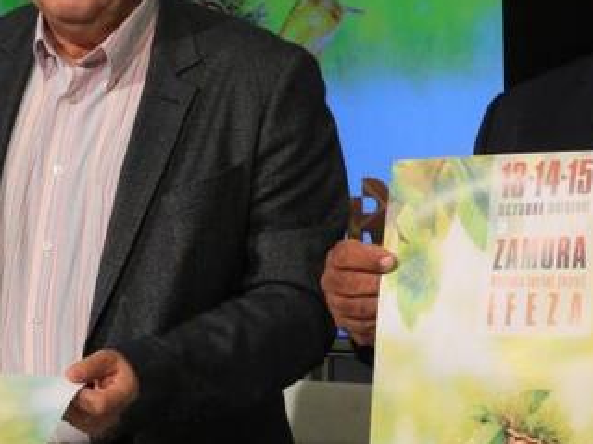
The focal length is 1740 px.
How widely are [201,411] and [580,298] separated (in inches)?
22.1

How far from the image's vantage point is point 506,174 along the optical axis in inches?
65.7

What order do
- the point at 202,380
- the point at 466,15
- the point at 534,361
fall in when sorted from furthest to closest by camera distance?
the point at 466,15, the point at 202,380, the point at 534,361

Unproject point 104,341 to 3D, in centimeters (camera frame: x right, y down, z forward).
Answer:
(-23, 14, 211)

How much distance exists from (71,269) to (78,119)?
20 cm

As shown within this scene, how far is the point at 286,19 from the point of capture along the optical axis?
4.28m

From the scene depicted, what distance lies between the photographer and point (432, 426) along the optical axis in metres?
1.61

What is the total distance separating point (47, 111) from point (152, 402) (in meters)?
0.51

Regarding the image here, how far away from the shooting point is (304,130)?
7.22 feet

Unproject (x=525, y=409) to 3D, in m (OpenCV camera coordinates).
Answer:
(0.21, 0.17, 1.57)

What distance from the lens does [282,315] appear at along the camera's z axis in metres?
2.08

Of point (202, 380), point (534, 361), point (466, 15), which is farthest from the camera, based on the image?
point (466, 15)

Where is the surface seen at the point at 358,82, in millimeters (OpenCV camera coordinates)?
(150, -338, 4203)

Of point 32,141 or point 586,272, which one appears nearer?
point 586,272

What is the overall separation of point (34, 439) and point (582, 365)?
524 millimetres

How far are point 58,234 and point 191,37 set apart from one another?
0.31 meters

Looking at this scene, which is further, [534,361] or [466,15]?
[466,15]

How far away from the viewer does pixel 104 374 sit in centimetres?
185

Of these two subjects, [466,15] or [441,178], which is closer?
[441,178]

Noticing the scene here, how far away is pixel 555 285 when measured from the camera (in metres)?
1.61

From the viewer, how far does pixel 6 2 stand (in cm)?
461

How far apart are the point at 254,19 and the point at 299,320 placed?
2325 millimetres

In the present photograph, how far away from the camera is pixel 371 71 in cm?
419
